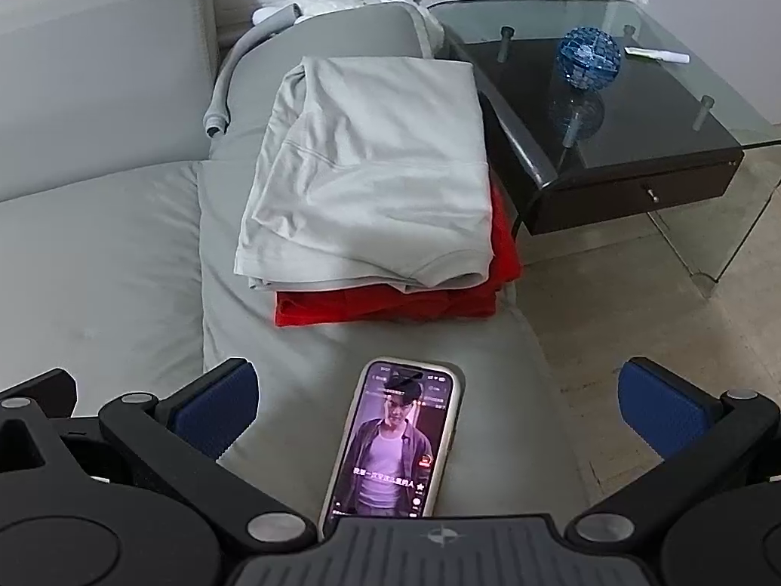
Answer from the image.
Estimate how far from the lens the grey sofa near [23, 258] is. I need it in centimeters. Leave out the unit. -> 55.2
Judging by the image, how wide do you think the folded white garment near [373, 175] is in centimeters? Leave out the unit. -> 21.7
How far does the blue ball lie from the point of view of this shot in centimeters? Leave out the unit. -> 71.5
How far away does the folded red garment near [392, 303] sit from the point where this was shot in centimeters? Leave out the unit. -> 47.2
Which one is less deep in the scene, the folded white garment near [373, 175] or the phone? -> phone
